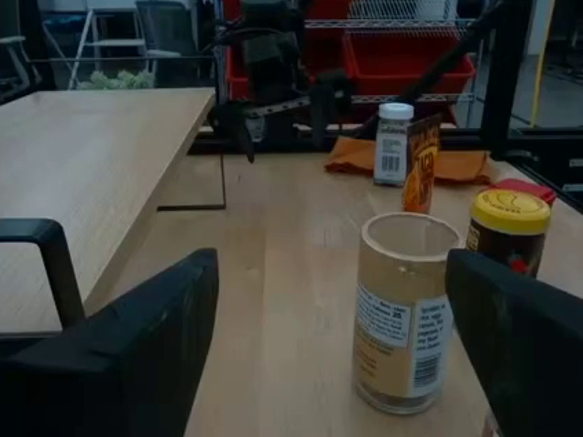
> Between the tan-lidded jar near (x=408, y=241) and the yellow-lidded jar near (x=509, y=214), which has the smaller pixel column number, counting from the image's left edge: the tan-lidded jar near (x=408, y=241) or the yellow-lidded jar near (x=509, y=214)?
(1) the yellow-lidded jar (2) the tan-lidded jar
2
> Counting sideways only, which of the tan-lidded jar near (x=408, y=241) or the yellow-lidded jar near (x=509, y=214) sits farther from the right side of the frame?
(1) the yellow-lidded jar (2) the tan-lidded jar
2
